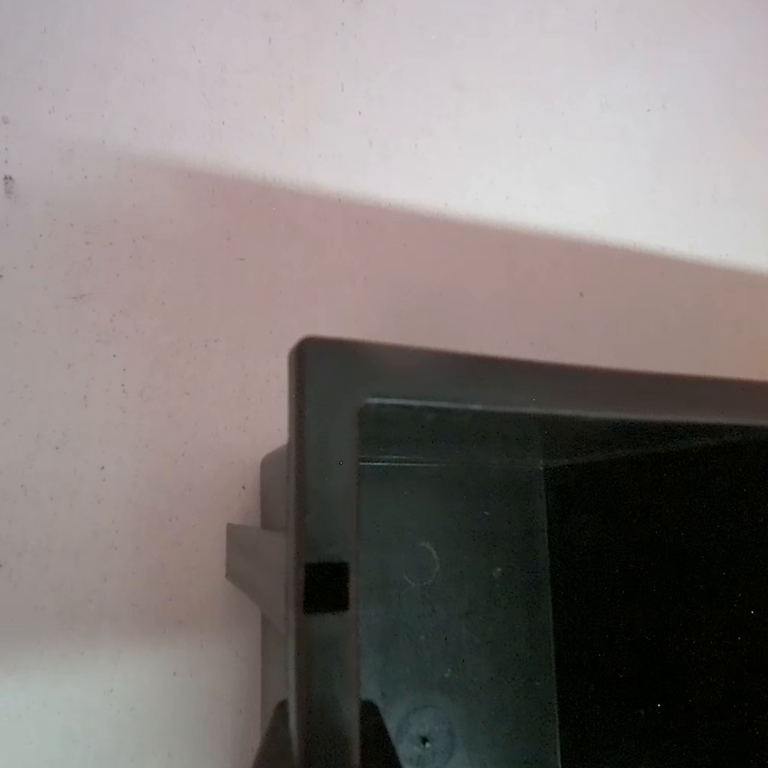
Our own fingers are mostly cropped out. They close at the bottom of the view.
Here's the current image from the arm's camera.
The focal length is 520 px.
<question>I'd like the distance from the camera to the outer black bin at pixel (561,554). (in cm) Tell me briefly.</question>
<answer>I'd estimate 16.9cm.</answer>
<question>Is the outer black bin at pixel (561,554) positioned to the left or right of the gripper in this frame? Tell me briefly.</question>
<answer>Right, I think.</answer>
